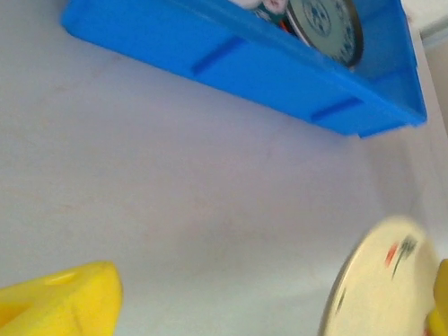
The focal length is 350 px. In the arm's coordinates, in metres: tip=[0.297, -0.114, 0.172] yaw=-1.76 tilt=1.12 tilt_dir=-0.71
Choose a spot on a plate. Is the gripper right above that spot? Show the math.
Plate: at (379, 300)
Going straight down, the gripper lands at: (76, 298)
Offset right in the image ≈ 0.115 m
Offset up in the image ≈ -0.001 m
Image right, in the arm's axes = (cos(yaw), sin(yaw)) = (cos(-1.76), sin(-1.76)) = (-0.188, -0.982)
Image up, in the arm's axes = (-sin(yaw), cos(yaw)) = (0.982, -0.188)
Move = offset right · image right + offset up · image up = 0.115 · (-0.188, -0.982) + (-0.001) · (0.982, -0.188) = (-0.023, -0.113) m
Goal = tip + move = (0.297, -0.114) + (-0.023, -0.113) = (0.274, -0.227) m
Length of the move = √((-0.023)² + (-0.113)²) = 0.115 m
Lined up (within 0.02 m)? 0.115 ≥ 0.02, so no
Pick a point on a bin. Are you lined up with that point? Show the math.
Bin: at (253, 67)
Going straight down, the gripper lands at: (76, 298)
Offset right in the image ≈ 0.075 m
Offset up in the image ≈ 0.166 m
Image right, in the arm's axes = (cos(yaw), sin(yaw)) = (cos(-1.76), sin(-1.76)) = (-0.188, -0.982)
Image up, in the arm's axes = (-sin(yaw), cos(yaw)) = (0.982, -0.188)
Move = offset right · image right + offset up · image up = 0.075 · (-0.188, -0.982) + 0.166 · (0.982, -0.188) = (0.149, -0.105) m
Goal = tip + move = (0.297, -0.114) + (0.149, -0.105) = (0.446, -0.219) m
Length of the move = √(0.149² + (-0.105)²) = 0.182 m
Lined up (within 0.02 m)? 0.182 ≥ 0.02, so no
